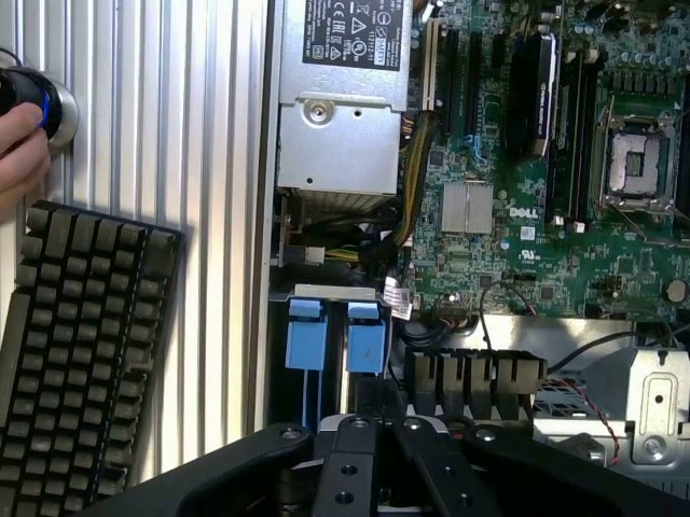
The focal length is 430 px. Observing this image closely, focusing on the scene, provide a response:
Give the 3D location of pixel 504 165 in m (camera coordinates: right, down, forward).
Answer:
(0.143, -0.088, 0.378)

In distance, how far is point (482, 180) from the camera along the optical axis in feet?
1.232

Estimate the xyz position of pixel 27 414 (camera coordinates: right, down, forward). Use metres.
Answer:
(-0.265, 0.126, 0.351)

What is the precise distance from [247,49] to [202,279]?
0.214 metres

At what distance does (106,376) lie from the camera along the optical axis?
1.152ft

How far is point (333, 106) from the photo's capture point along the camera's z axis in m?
0.220

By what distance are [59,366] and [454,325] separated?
0.341 m

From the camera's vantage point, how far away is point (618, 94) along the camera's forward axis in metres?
0.381

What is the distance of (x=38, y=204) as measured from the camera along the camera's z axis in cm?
35.1

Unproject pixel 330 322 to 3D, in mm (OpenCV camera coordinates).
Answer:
(-8, 35, 253)

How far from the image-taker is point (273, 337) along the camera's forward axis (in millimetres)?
240

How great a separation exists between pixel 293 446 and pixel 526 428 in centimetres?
26.5

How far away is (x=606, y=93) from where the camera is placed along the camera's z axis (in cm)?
38.0

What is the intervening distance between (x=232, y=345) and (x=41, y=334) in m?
0.155

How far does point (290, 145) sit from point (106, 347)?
0.821 feet

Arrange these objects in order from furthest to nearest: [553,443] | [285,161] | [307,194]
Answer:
[553,443]
[307,194]
[285,161]

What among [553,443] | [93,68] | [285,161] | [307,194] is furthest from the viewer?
[93,68]

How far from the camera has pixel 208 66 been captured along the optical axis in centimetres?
38.1

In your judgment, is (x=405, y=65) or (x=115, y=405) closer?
(x=405, y=65)

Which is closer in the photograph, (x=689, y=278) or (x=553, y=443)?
(x=553, y=443)

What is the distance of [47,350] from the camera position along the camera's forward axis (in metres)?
0.353

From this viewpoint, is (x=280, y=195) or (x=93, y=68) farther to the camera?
(x=93, y=68)

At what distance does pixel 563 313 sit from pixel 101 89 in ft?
1.527
